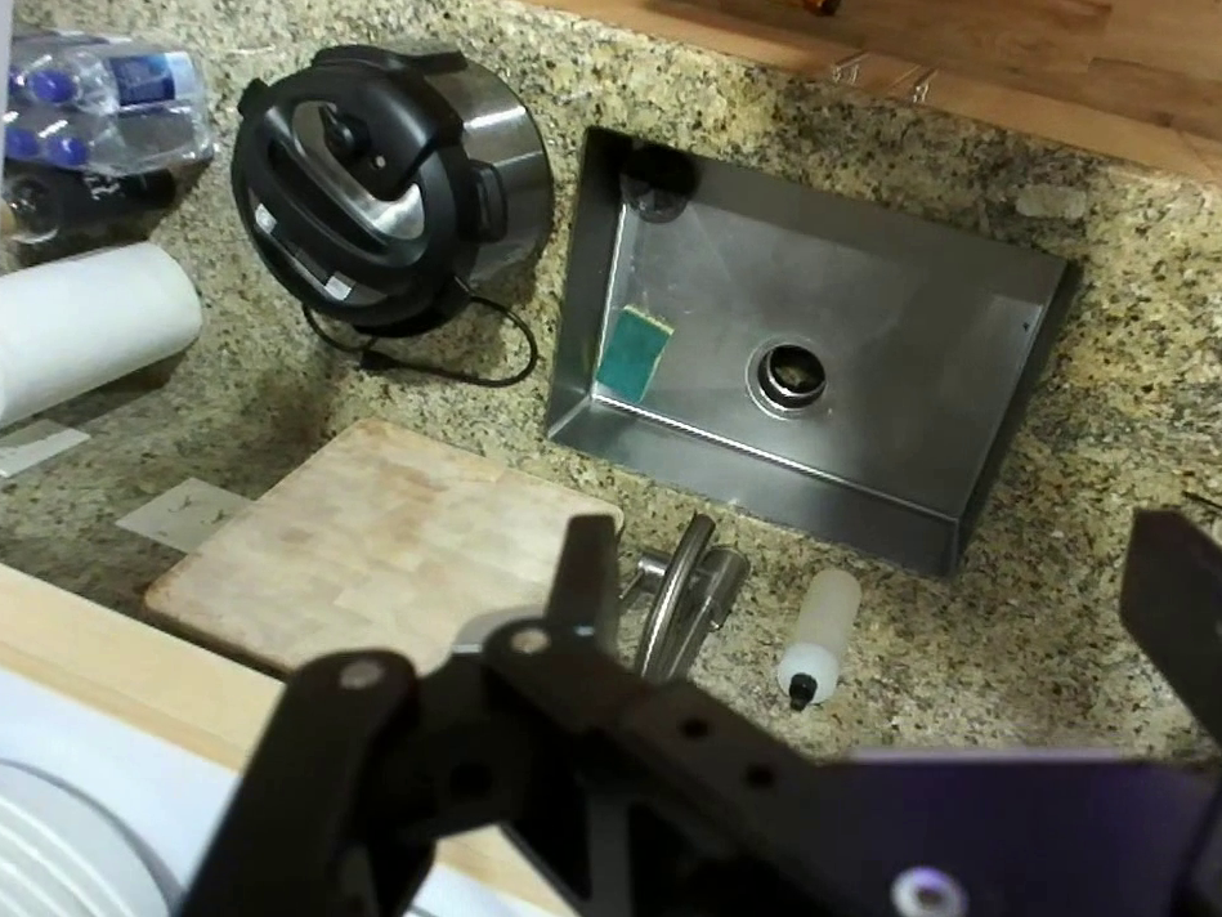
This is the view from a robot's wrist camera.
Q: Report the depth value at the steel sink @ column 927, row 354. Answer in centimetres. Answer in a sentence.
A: The steel sink @ column 927, row 354 has a depth from the camera of 110.9 cm.
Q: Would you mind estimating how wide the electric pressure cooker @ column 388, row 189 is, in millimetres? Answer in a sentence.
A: The electric pressure cooker @ column 388, row 189 is roughly 287 mm across.
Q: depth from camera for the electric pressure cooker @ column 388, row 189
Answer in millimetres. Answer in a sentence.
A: Relative to the camera, the electric pressure cooker @ column 388, row 189 sits at a depth of 790 mm.
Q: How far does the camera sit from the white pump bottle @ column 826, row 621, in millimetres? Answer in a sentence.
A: The white pump bottle @ column 826, row 621 has a depth from the camera of 1031 mm.
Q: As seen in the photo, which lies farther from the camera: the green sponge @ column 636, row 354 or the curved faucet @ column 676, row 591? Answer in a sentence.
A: Of the green sponge @ column 636, row 354 and the curved faucet @ column 676, row 591, the one farther from the camera is the green sponge.
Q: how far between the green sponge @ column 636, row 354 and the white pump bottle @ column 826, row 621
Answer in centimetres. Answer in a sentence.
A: The actual distance between the green sponge @ column 636, row 354 and the white pump bottle @ column 826, row 621 is close to 42.6 cm.
